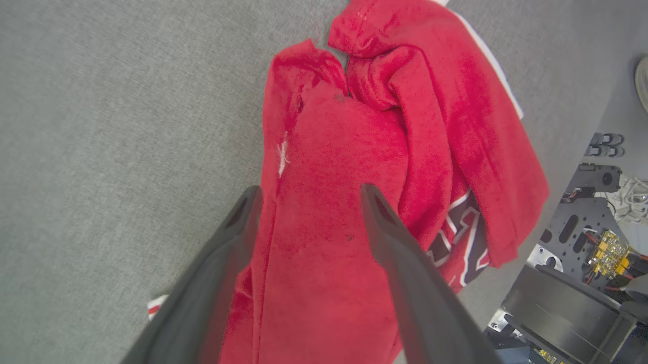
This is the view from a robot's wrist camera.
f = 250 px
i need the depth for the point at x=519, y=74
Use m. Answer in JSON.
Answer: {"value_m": 0.19}
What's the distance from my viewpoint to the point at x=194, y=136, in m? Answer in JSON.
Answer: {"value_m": 0.16}
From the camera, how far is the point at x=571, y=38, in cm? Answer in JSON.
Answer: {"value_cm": 20}
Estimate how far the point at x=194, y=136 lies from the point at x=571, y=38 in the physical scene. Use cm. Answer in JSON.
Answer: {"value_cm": 32}
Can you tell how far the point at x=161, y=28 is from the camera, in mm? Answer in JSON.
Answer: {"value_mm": 159}
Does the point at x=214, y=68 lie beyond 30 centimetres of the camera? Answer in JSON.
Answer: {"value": false}
